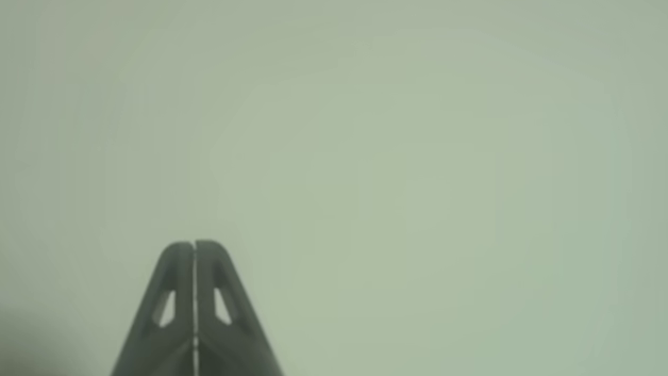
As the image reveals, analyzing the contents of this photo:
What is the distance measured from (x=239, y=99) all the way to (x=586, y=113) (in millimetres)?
446

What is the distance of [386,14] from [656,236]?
53.5cm

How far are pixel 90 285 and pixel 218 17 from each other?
467 millimetres

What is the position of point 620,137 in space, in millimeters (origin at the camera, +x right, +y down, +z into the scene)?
(370, -64, 784)

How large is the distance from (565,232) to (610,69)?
0.239 meters

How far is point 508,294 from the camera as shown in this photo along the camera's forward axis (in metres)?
0.884

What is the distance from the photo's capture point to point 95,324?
80.8 centimetres

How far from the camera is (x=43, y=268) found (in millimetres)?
742

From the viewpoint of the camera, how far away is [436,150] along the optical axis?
746 mm

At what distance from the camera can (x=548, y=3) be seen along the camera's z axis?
0.679 metres

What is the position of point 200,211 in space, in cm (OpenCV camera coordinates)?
(-18.9, 3.3, 73.4)

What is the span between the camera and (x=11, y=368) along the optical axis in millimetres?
834

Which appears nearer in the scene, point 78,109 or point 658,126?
point 78,109

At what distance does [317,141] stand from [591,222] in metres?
0.423

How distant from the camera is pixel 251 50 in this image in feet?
2.095

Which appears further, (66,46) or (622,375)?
(622,375)

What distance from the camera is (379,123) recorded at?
2.340 feet

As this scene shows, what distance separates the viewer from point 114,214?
2.344 ft

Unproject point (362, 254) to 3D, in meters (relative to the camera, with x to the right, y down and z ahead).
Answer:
(0.042, 0.099, 0.809)

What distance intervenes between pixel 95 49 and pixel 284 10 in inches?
9.26

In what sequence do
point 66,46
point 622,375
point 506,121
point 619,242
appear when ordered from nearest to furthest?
point 66,46, point 506,121, point 619,242, point 622,375

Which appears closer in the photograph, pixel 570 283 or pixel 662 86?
pixel 662 86

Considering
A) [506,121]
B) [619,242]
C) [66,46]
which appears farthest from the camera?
[619,242]
